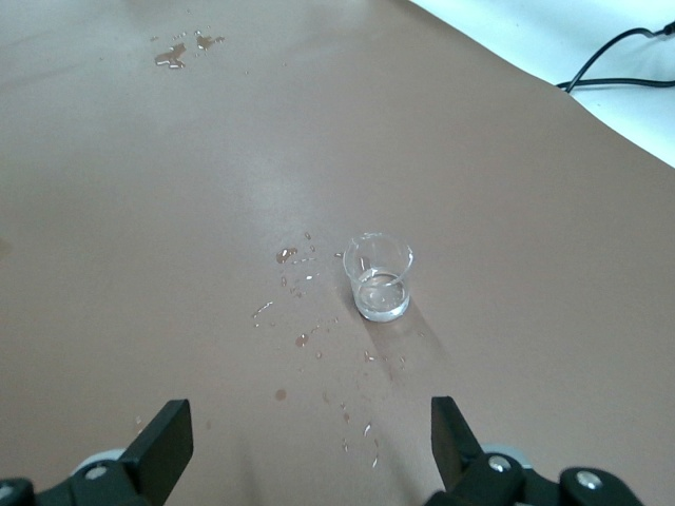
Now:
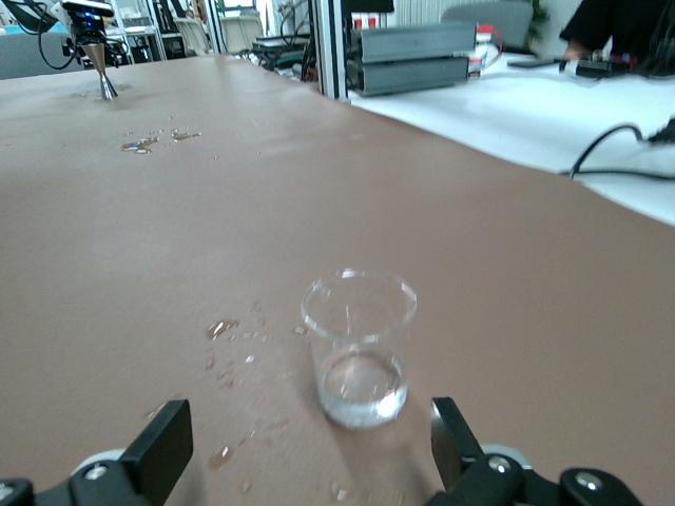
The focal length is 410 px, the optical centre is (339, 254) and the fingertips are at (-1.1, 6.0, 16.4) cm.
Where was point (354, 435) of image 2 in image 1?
[377, 326]
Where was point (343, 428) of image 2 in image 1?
[371, 321]
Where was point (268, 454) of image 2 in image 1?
[328, 339]
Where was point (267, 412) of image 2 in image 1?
[324, 313]
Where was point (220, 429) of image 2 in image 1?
[298, 324]
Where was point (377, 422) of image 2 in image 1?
[391, 317]
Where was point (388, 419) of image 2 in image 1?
[397, 318]
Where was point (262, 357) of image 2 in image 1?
[318, 276]
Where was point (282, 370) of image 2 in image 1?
[331, 284]
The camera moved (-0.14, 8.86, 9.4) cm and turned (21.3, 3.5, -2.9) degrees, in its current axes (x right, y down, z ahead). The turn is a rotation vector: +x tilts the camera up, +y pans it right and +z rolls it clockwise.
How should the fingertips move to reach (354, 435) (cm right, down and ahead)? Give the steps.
Same point in image 1: (377, 326)
Lens distortion: small
With the camera's turn undone = (377, 326) rotated by (-21.3, -3.5, 2.9) degrees = (347, 504)
Shift in y = 504 − 435 = 69 px
Pixels from centre = 504 − 254 = 250 px
Depth = (focal length × move down − pixels from centre × move ahead) ÷ shift = (410 × 8.86 − 250 × 9.4) ÷ 69 = (3632.6 − 2350) ÷ 69 = 1282.6 ÷ 69 = 18.6 cm
Right of the camera = (x − centre x) × depth ÷ focal length = (354 − 339) × 18.6 ÷ 410 = 0.7 cm
Down from the camera = (y − centre y) × depth ÷ focal length = (435 − 254) × 18.6 ÷ 410 = 8.2 cm
Offset = (right, down, depth) − fingertips = (0.7, 8.2, 18.6) − (-1.1, 6.0, 16.4) = (1.8, 2.2, 2.2) cm
Between the fingers? no
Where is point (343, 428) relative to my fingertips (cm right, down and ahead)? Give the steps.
Same point in image 1: (371, 321)
Lens distortion: small
With the camera's turn undone = (371, 321) rotated by (-21.3, -3.5, 2.9) degrees = (340, 497)
Shift in y = 497 − 428 = 69 px
Pixels from centre = 497 − 254 = 243 px
Depth = (focal length × move down − pixels from centre × move ahead) ÷ shift = (410 × 8.86 − 243 × 9.4) ÷ 69 = (3632.6 − 2284.2) ÷ 69 = 1348.4 ÷ 69 = 19.5 cm
Right of the camera = (x − centre x) × depth ÷ focal length = (343 − 339) × 19.5 ÷ 410 = 0.2 cm
Down from the camera = (y − centre y) × depth ÷ focal length = (428 − 254) × 19.5 ÷ 410 = 8.3 cm
Offset = (right, down, depth) − fingertips = (0.2, 8.3, 19.5) − (-1.1, 6.0, 16.4) = (1.3, 2.3, 3.1) cm
Between the fingers? no
